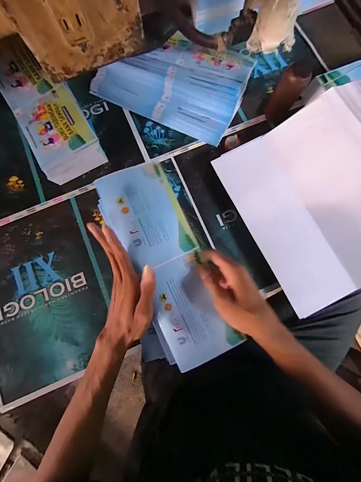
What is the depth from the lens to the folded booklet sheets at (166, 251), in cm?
30.2
